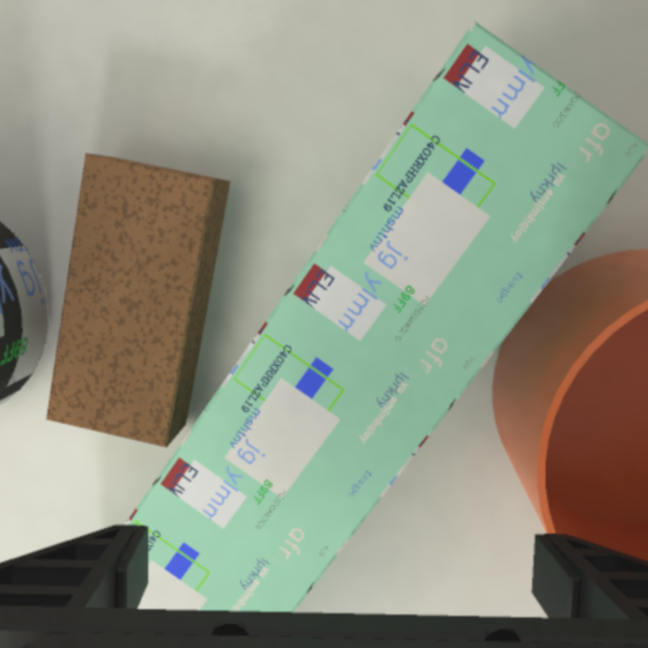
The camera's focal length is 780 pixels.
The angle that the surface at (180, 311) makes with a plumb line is 89 degrees.
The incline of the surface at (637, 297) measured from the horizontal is 89 degrees.
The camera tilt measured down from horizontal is 80 degrees.
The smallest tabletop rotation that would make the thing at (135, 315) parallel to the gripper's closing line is 80 degrees.
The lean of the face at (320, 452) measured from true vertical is 90 degrees.
